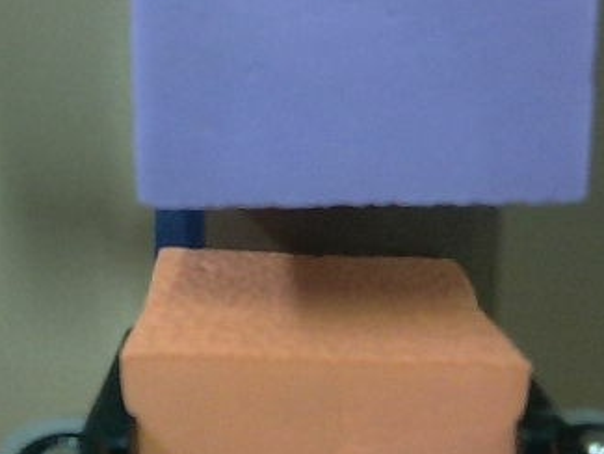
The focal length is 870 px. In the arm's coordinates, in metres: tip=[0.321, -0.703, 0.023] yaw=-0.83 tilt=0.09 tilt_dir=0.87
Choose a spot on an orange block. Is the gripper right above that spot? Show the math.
Orange block: at (328, 404)
Spot straight below the gripper: (311, 370)
Offset right in the picture ≈ 0.000 m
Offset up in the picture ≈ 0.011 m (as if seen from straight overhead; perspective puts the point's pixel below the landing spot)
Picture right, in the arm's axes = (cos(yaw), sin(yaw)) = (cos(-0.83), sin(-0.83)) = (0.675, -0.738)
Picture up, in the arm's axes = (-sin(yaw), cos(yaw)) = (0.738, 0.675)
Move = offset right * picture right + offset up * picture up = 0.000 * (0.675, -0.738) + 0.011 * (0.738, 0.675) = (0.008, 0.007) m
Target = tip + move = (0.321, -0.703) + (0.008, 0.007) = (0.329, -0.696) m
Length of the move = sqrt(0.008^2 + 0.007^2) = 0.011 m
Lined up (within 0.02 m)? 0.011 < 0.02, so yes
